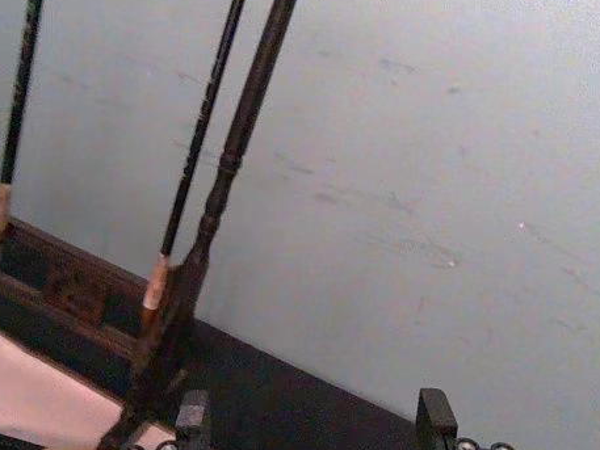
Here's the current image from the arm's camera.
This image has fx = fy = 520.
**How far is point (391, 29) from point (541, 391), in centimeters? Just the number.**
33.0

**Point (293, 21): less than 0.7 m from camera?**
yep

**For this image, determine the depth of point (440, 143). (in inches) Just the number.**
16.6

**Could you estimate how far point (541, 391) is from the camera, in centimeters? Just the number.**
44.3

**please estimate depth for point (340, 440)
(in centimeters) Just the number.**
41.9

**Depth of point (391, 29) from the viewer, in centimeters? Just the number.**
41.3

